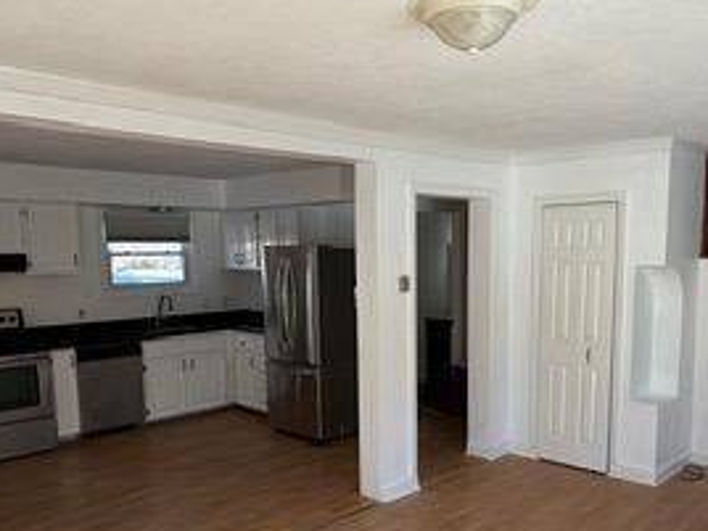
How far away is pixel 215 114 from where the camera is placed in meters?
3.54

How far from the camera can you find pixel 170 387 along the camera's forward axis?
669cm

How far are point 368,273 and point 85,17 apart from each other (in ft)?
8.50

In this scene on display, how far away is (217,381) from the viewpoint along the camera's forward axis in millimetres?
7092

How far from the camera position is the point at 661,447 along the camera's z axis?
182 inches

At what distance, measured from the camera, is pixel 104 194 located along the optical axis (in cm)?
680

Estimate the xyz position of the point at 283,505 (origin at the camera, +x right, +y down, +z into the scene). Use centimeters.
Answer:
(-44, 160, 439)

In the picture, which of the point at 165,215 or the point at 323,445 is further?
the point at 165,215

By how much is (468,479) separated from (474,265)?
1.63 metres

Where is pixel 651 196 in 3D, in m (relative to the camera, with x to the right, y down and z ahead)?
(2.02, -0.43, 4.58)

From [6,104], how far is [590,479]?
13.8ft

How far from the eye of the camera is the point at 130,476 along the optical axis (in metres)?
5.06

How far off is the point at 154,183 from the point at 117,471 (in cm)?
312

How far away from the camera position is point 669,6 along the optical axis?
203 cm

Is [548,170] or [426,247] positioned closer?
[548,170]

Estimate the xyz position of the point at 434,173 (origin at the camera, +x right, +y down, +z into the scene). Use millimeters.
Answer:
(573, -594, 4761)

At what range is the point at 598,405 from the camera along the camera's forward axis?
4.85 metres

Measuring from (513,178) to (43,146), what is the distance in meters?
3.46

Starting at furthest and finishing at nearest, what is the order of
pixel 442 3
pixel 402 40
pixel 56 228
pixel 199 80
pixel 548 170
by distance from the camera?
1. pixel 56 228
2. pixel 548 170
3. pixel 199 80
4. pixel 402 40
5. pixel 442 3

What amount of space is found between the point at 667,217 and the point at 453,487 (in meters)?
2.34

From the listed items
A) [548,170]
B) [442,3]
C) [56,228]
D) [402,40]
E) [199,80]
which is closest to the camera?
[442,3]

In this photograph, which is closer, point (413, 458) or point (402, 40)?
point (402, 40)

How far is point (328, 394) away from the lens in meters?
5.85
